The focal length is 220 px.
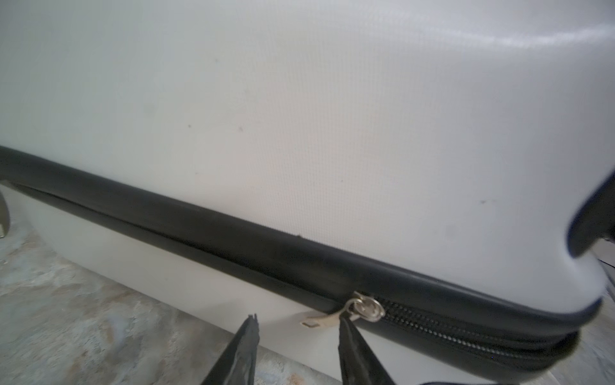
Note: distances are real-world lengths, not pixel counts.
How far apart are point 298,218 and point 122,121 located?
7.6 centimetres

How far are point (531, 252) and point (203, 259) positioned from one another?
0.12 meters

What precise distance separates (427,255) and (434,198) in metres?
0.02

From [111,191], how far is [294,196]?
0.285ft

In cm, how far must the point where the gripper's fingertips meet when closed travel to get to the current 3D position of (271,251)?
3.5

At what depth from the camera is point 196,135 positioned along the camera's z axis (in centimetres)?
7.6

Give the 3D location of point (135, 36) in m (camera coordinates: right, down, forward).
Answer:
(-0.050, -0.049, 0.067)

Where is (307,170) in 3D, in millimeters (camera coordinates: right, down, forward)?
(3, -10, 70)

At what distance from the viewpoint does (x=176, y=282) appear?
14.3 cm

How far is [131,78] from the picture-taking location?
0.241ft

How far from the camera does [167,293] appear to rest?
0.519 feet

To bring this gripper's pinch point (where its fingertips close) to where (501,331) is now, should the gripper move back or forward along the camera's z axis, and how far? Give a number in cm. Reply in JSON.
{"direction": "back", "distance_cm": 1.8}

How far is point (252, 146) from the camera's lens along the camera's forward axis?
0.07m

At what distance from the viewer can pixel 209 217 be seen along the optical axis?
0.09 meters

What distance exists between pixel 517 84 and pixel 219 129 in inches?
3.13

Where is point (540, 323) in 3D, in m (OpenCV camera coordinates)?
(0.081, 0.037, 0.071)

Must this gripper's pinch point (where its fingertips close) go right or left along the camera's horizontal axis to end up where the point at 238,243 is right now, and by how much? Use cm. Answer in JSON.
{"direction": "left", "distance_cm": 2.4}

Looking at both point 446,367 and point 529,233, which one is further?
point 446,367

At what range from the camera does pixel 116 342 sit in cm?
15.7

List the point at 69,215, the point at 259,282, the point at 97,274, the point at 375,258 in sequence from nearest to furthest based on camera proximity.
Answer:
the point at 375,258, the point at 259,282, the point at 69,215, the point at 97,274

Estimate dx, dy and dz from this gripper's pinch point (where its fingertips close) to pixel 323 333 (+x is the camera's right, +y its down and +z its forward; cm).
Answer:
(1.5, 1.3, 2.0)

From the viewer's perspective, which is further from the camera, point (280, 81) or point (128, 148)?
point (128, 148)

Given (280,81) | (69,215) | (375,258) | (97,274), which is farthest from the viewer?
(97,274)

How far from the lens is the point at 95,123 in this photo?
0.285 feet

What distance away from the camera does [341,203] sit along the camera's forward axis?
7.2cm

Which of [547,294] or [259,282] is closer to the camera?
[547,294]
